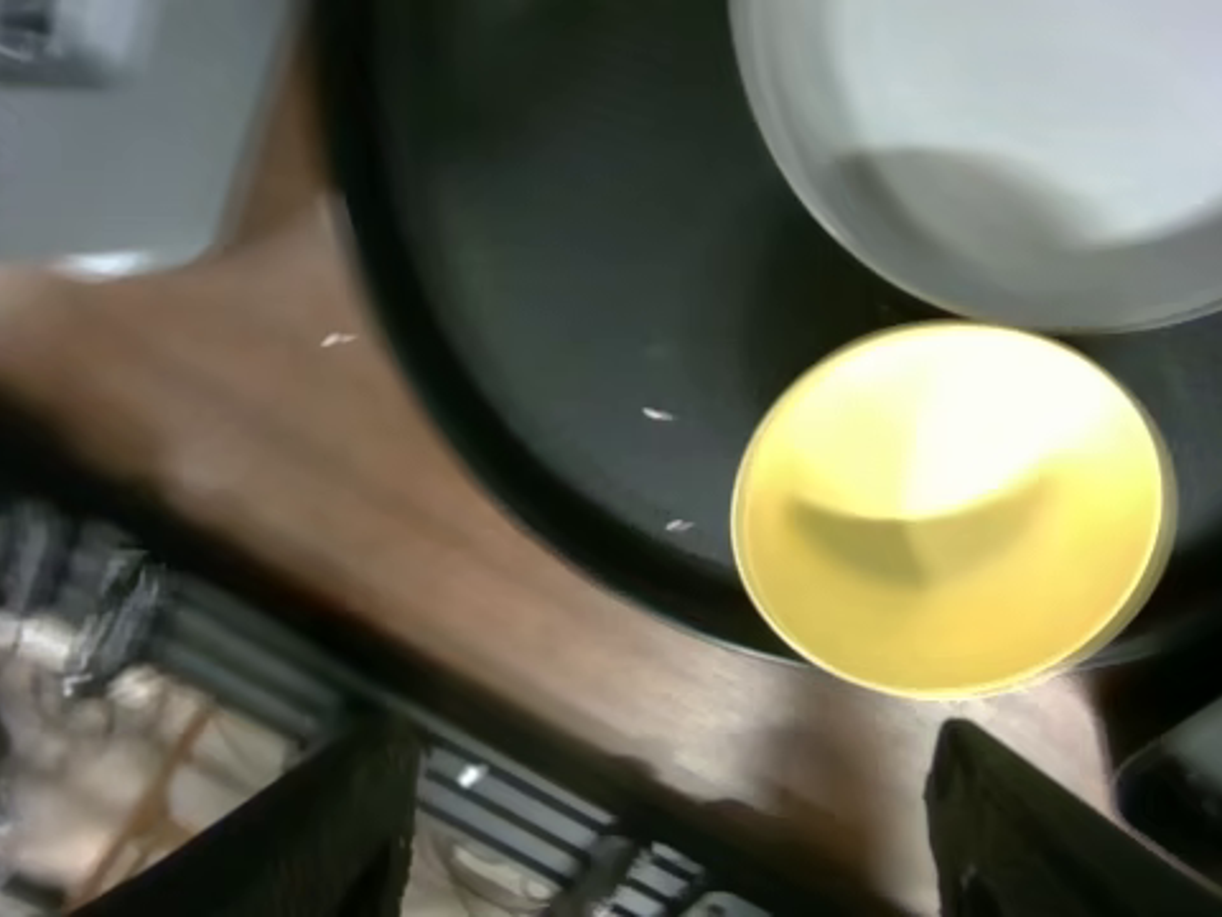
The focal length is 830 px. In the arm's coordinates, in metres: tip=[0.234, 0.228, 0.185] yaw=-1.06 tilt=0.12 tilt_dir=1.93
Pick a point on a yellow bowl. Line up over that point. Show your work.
Yellow bowl: pixel (953, 520)
Where the gripper would land: (737, 330)
Error right in the image: about 0.076 m
Error up in the image: about -0.062 m
Image right, in the arm's axes = (cos(yaw), sin(yaw)) = (cos(-1.06), sin(-1.06)) = (0.489, -0.872)
Image up, in the arm's axes = (-sin(yaw), cos(yaw)) = (0.872, 0.489)
Move = error right * image right + error up * image up = 0.076 * (0.489, -0.872) + (-0.062) * (0.872, 0.489) = (-0.017, -0.097) m
Target = tip + move = (0.234, 0.228) + (-0.017, -0.097) = (0.217, 0.131) m
Length of the move = sqrt((-0.017)^2 + (-0.097)^2) = 0.098 m
Already lined up (within 0.02 m)? 0.098 >= 0.02, so no
